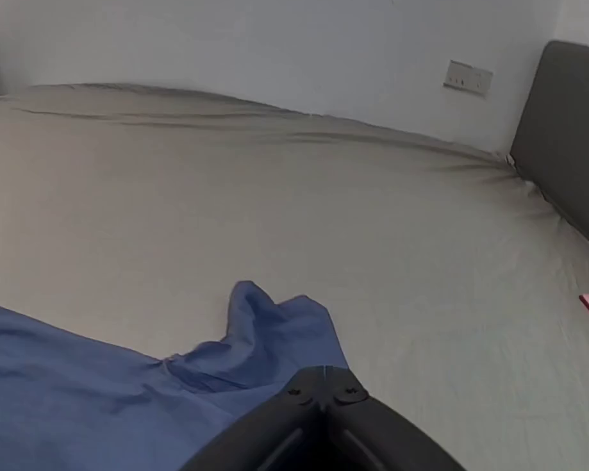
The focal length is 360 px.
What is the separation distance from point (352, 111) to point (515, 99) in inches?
25.11

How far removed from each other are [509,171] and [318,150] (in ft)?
2.316

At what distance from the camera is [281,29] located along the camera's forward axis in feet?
3.576

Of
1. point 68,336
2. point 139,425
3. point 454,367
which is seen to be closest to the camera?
point 139,425

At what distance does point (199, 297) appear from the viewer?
18.23 inches

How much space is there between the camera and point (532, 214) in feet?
2.760

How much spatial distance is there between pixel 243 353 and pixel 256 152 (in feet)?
1.968

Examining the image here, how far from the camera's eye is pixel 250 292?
42.1 cm

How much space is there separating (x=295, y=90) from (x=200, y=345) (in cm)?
103.3

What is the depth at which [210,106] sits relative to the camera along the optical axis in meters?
1.134

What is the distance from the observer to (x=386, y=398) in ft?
1.213

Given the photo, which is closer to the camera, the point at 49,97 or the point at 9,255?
the point at 9,255

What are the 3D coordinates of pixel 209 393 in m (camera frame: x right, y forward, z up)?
(-0.089, 0.349, -0.163)

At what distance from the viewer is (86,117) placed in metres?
0.940

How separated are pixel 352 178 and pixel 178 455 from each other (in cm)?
68.7

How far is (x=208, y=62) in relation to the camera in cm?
116.8

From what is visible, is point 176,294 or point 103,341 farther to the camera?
point 176,294

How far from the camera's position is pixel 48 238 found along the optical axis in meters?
0.501

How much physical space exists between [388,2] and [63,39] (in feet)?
4.051

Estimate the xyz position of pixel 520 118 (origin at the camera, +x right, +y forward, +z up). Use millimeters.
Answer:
(840, 1134, 435)

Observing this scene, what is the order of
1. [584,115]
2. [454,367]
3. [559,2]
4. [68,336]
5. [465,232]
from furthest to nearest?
1. [559,2]
2. [584,115]
3. [465,232]
4. [454,367]
5. [68,336]

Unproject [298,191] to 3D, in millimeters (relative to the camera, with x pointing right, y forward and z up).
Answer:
(7, 739, 90)
